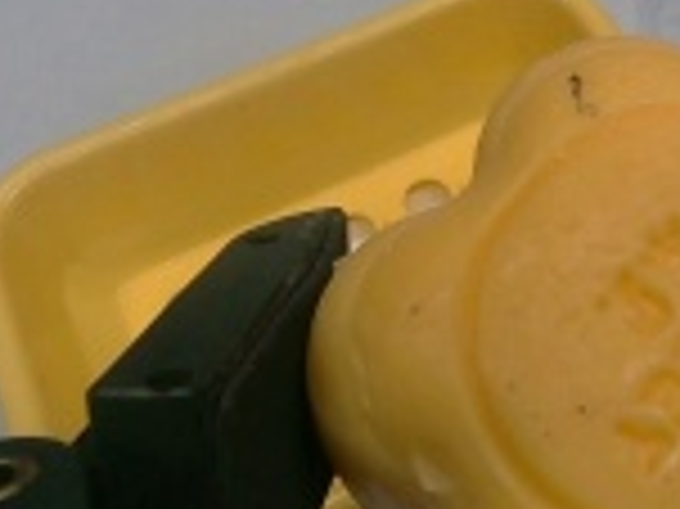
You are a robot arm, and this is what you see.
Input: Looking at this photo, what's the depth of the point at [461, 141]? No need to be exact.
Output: 0.21 metres
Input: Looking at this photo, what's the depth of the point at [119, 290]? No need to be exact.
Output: 0.21 metres
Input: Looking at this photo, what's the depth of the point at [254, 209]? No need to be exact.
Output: 0.21 metres
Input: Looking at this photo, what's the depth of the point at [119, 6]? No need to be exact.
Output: 0.26 metres
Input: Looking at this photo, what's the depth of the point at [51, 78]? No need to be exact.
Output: 0.26 metres
